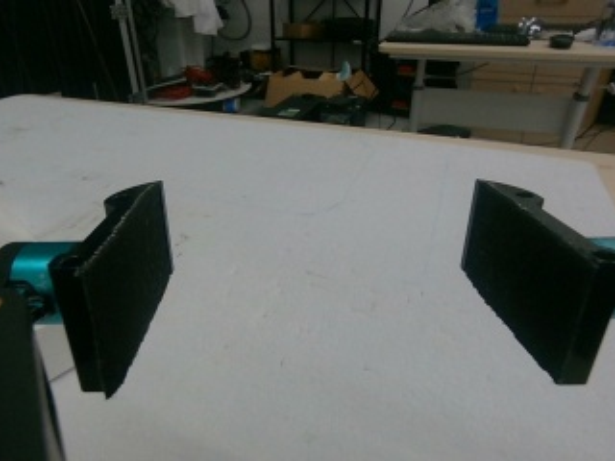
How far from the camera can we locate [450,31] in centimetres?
149.3

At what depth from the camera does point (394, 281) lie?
0.244 meters

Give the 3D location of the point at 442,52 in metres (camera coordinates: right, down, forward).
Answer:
(0.413, -0.546, 1.299)

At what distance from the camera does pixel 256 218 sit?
0.305 meters

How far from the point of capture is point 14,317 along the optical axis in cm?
6.0

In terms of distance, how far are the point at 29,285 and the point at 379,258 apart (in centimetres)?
21.1

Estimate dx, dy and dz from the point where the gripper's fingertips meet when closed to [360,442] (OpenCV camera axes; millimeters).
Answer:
(17, 74, 45)

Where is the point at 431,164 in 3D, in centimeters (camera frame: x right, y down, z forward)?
(11.4, -6.2, 39.3)

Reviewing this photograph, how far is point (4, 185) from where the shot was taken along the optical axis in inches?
13.86

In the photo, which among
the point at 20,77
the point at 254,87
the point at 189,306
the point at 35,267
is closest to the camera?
the point at 35,267

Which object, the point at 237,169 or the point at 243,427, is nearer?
the point at 243,427

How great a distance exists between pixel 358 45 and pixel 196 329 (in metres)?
3.108

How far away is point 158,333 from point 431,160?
300 millimetres

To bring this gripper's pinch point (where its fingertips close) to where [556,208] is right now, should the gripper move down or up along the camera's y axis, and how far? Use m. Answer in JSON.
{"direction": "up", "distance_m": 0.023}

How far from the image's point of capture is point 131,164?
39.3cm

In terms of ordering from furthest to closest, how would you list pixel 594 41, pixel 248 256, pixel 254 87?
pixel 254 87 → pixel 594 41 → pixel 248 256

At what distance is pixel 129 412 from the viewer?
0.543 ft

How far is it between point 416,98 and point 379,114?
107.9cm

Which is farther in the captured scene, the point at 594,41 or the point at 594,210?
the point at 594,41

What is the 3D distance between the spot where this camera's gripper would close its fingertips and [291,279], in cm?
13.3

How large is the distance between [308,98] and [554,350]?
193.8 centimetres

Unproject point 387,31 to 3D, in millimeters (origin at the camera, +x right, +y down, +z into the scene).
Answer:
(547, -1376, 2907)

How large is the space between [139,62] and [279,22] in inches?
48.43

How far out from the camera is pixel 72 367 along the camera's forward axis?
0.603 feet

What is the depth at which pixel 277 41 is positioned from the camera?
3.271 meters

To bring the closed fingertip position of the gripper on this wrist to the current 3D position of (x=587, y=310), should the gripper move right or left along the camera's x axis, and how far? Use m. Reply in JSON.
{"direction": "right", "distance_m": 0.045}

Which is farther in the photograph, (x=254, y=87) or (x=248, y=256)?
(x=254, y=87)
